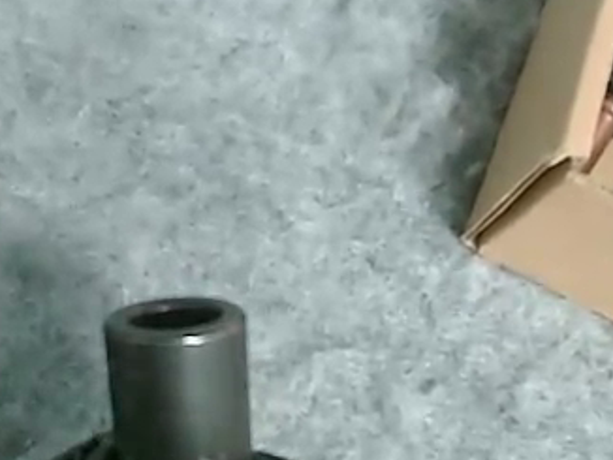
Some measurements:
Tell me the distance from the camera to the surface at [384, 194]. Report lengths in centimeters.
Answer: The surface at [384, 194] sits about 19.1 cm away.
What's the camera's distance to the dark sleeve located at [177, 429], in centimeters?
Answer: Approximately 9.8 cm.
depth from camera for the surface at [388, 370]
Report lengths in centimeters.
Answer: It's about 17.4 cm away.
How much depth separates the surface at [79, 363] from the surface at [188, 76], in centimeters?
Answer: My estimate is 3.4 cm.
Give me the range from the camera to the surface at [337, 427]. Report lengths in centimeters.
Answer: Its depth is about 16.5 cm.
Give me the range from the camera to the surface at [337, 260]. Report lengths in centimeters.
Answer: 18.1 cm from the camera.
